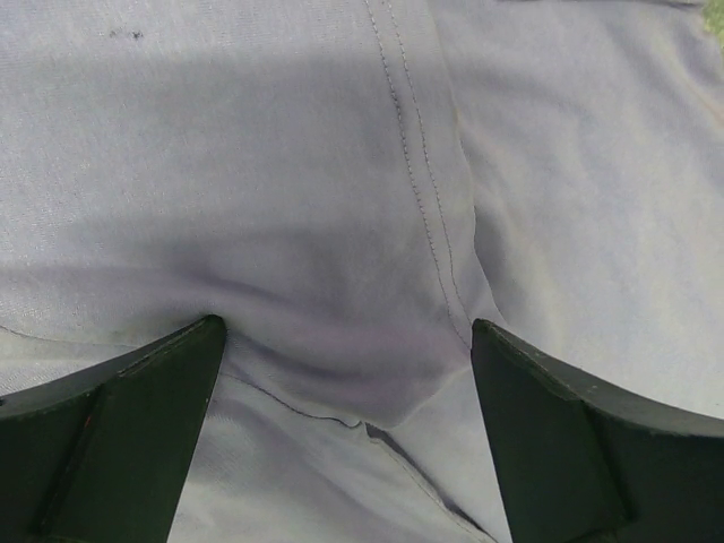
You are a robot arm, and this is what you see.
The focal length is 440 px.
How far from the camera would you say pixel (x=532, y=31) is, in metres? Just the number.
0.155
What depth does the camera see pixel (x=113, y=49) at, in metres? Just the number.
0.122
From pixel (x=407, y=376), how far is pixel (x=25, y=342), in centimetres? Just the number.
13.1
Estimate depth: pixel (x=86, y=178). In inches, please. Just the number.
5.1
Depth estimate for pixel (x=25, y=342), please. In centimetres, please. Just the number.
13.6
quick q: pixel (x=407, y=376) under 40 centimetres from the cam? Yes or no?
Yes
